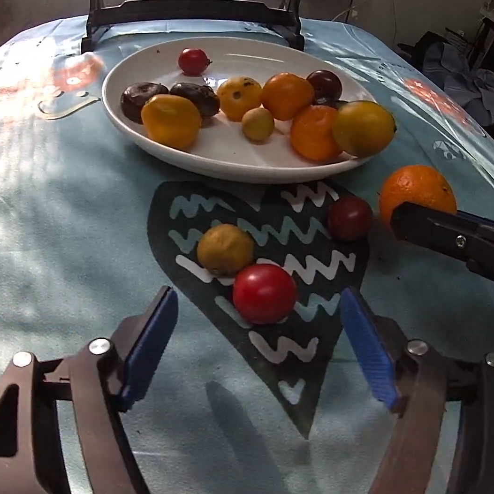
Would a robot be mistaken if it reported that the dark red fruit @ <350, 218> appears left of the yellow-brown fruit @ <224, 249> in the camera image? yes
To put a marker next to the yellow-brown fruit @ <224, 249> on the side farthest from the dark red fruit @ <350, 218>, should it go on the left or right of the yellow-brown fruit @ <224, 249> in the photo? left
